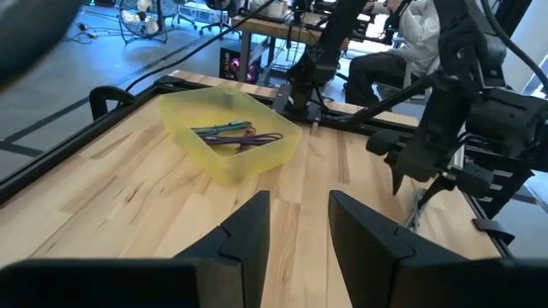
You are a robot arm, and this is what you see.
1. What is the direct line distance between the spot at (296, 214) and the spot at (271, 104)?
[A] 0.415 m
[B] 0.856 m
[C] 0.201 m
[A]
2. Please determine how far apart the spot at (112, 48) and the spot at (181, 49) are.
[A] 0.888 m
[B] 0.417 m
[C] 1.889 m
[A]
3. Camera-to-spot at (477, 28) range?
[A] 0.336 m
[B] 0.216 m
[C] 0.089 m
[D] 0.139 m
[A]
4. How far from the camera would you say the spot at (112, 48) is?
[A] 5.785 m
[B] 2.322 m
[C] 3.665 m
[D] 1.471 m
[C]
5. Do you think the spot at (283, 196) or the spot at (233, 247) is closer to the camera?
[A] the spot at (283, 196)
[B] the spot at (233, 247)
[B]
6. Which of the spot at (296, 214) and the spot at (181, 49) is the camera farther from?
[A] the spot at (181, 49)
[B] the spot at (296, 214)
[A]
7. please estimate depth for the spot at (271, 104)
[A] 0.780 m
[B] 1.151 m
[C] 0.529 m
[A]
